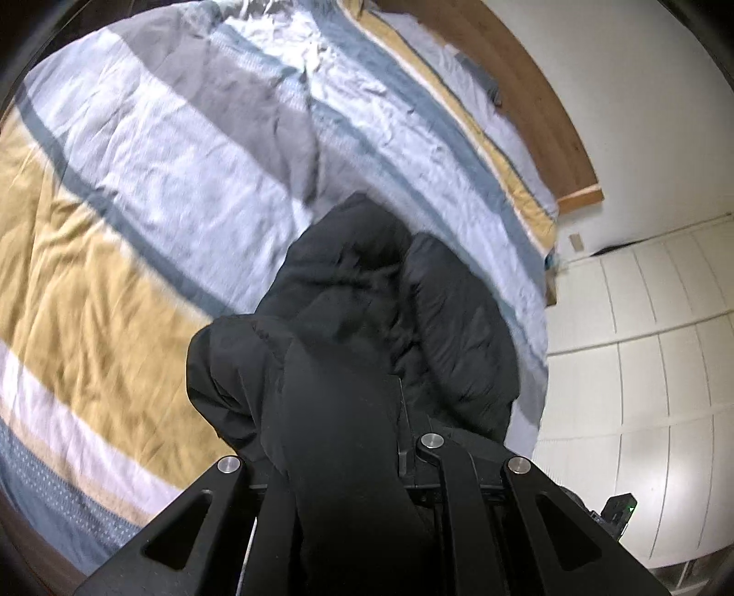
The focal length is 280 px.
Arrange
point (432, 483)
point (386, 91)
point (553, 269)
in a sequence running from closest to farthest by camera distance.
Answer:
point (432, 483) → point (386, 91) → point (553, 269)

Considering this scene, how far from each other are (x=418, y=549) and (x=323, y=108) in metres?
0.603

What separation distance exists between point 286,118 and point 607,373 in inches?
72.19

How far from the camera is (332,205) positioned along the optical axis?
40.4 centimetres

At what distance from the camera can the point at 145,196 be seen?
216 millimetres

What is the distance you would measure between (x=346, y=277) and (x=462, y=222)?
520mm

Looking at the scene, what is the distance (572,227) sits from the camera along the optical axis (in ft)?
5.246

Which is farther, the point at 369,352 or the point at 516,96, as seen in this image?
the point at 516,96

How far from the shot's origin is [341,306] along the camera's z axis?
0.279 meters

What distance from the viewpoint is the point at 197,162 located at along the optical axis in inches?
10.33

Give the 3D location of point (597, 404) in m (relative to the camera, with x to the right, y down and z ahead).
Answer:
(1.248, 0.511, 1.144)

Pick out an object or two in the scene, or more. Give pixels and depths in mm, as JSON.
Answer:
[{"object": "black puffy jacket", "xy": [363, 294], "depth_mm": 303}, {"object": "striped duvet", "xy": [152, 193], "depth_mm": 222}, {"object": "wooden headboard", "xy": [528, 92], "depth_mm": 1008}]

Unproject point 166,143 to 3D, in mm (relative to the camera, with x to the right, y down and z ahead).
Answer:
(-256, -209, 231)

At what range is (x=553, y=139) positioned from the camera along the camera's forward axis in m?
1.158

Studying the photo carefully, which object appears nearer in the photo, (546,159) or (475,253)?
(475,253)

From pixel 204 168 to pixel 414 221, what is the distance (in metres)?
0.394

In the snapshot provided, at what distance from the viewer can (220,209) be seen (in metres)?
0.280

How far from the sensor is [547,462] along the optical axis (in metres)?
1.176
